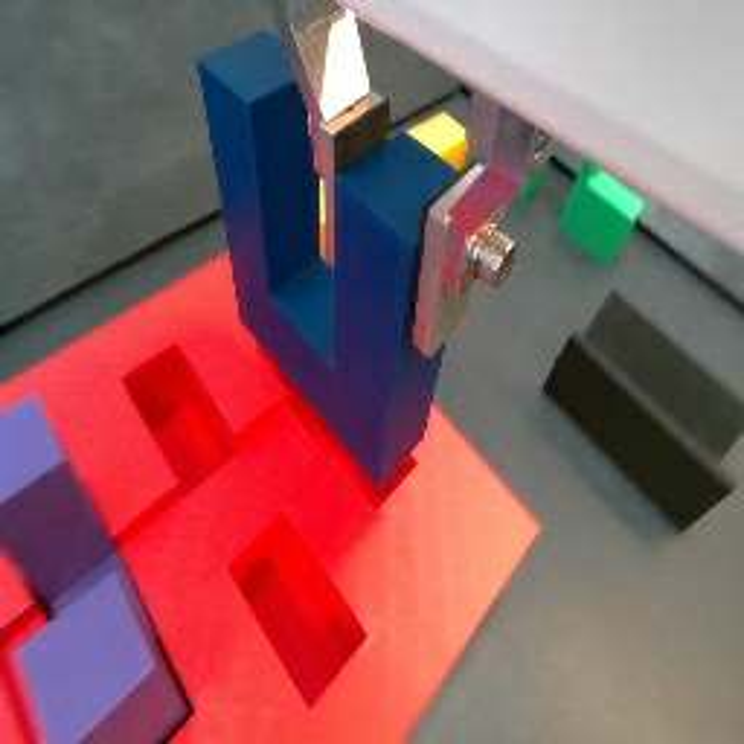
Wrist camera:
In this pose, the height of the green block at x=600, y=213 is 5 cm.
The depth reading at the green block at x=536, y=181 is 49 cm.
